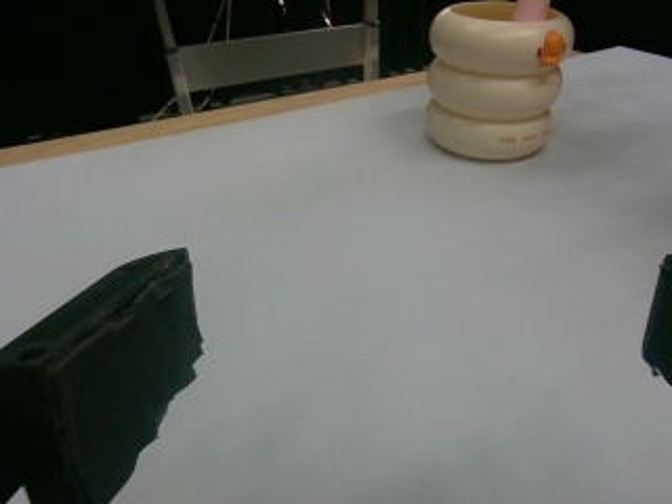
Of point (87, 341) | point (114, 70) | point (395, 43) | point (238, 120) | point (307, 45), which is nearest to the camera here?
point (87, 341)

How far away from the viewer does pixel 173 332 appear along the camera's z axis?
0.269ft

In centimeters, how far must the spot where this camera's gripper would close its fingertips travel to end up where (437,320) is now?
11.4

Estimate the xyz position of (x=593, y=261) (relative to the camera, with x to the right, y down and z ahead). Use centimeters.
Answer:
(14.7, 0.5, 24.7)

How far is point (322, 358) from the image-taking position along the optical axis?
206mm

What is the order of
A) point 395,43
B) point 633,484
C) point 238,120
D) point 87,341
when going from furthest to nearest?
1. point 395,43
2. point 238,120
3. point 633,484
4. point 87,341

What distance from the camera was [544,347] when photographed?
202 mm

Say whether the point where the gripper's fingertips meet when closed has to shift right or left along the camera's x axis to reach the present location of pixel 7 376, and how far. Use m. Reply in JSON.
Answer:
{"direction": "left", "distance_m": 0.060}

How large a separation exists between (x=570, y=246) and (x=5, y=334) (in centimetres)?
29.9

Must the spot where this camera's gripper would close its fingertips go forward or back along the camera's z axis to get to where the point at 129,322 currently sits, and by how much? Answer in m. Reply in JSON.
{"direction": "back", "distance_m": 0.041}

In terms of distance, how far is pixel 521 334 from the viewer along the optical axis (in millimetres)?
209

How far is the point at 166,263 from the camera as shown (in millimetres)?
84

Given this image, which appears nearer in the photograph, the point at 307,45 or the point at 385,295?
the point at 385,295

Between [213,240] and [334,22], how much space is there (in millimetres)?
1836

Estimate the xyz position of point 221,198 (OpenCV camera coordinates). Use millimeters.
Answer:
(-77, -37, 321)

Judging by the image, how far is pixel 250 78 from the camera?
1.77m

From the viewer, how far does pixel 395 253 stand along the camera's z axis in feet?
0.86

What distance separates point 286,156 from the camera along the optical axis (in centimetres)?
37.0

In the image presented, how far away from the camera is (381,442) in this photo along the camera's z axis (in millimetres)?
173

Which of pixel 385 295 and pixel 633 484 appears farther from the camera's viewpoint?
pixel 385 295

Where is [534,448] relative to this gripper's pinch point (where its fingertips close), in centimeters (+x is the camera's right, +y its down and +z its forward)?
(5.5, 6.7, 5.3)

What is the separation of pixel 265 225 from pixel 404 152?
0.14 m

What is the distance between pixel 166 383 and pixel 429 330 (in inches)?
6.07

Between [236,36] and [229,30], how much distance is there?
0.04 metres

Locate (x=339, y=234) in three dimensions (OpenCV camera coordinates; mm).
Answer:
(3, -11, 281)

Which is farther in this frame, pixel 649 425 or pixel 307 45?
pixel 307 45

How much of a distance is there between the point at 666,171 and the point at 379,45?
1733 millimetres
